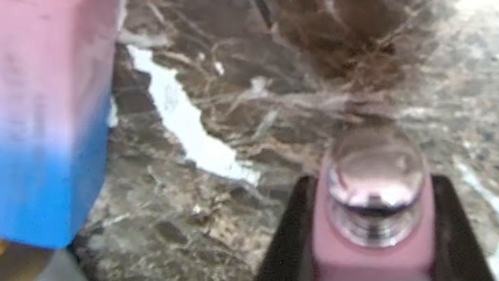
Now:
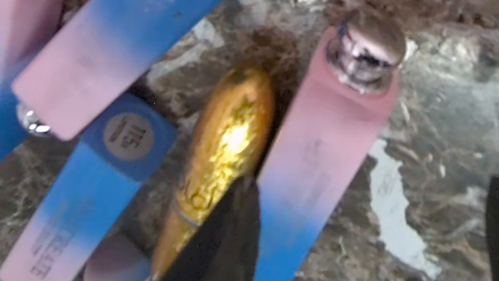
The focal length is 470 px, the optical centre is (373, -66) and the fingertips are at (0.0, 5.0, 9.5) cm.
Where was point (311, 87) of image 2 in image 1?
out of view
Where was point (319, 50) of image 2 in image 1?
out of view
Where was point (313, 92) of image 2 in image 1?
out of view
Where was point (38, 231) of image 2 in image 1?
out of view
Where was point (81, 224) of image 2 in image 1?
out of view
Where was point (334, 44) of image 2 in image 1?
out of view
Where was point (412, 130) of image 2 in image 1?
[172, 32]
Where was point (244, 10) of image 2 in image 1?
out of view
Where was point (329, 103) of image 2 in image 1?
[6, 10]
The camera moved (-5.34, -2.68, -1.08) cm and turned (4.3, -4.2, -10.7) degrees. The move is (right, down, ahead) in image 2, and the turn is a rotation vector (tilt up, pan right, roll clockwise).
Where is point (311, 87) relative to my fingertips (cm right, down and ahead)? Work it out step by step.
Match in image 1: out of view, so can't triangulate
Depth ~ 10.0 cm
Right of the camera ~ -1.3 cm
Down from the camera ~ 3.0 cm
Offset = (right, down, depth) - fingertips = (-1.3, 3.0, 10.0) - (0.0, 5.0, 9.5) = (-1.3, -2.0, 0.5) cm
Would the fingertips close on that exact spot? maybe
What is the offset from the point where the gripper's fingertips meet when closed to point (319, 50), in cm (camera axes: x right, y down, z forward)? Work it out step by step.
Match in image 1: out of view, so can't triangulate
Depth ~ 10.5 cm
Right of the camera ~ -1.2 cm
Down from the camera ~ 2.4 cm
Offset = (right, down, depth) - fingertips = (-1.2, 2.4, 10.5) - (0.0, 5.0, 9.5) = (-1.2, -2.6, 1.0) cm
Would the fingertips close on that exact spot? no
